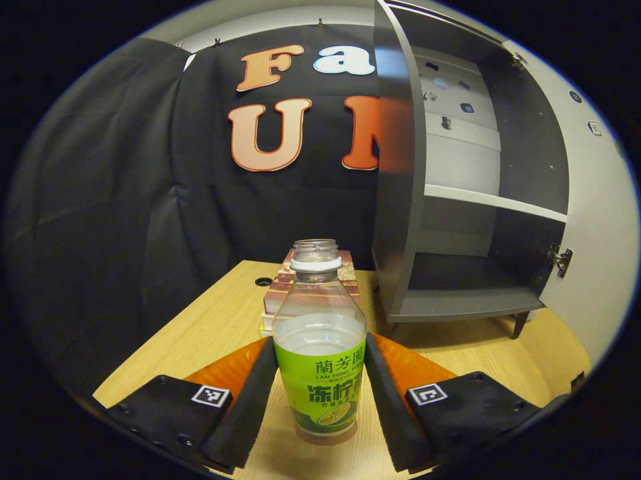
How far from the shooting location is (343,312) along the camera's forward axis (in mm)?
116

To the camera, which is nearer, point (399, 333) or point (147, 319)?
point (399, 333)

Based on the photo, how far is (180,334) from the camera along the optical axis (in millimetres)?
358

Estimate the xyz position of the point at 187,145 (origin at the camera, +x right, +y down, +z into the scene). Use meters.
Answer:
(-0.555, -0.451, 0.683)

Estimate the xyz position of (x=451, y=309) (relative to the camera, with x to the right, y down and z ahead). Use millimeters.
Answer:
(206, 124, 274)

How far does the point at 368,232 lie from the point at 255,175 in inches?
18.61

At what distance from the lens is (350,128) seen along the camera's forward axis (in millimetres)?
606

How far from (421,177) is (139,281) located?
891 millimetres

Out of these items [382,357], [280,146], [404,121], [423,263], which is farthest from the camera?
[280,146]

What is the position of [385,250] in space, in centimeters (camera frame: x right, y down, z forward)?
(12.1, 2.2, 38.4)

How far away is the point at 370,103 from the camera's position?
1.823ft

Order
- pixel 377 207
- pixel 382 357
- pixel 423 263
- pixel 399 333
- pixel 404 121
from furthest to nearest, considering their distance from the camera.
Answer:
pixel 377 207, pixel 423 263, pixel 399 333, pixel 404 121, pixel 382 357

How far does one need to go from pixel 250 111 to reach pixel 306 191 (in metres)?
0.428

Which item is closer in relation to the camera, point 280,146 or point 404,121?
point 404,121

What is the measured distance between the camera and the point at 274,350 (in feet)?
0.409

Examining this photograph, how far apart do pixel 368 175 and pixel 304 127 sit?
289 mm

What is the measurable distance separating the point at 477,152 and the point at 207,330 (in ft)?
2.817

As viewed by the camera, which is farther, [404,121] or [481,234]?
[481,234]

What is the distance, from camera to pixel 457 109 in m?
0.396

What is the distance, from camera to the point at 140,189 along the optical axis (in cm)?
55.3

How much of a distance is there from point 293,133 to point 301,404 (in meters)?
0.772

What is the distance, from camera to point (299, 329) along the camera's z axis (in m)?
0.110

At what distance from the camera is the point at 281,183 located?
72.2 centimetres
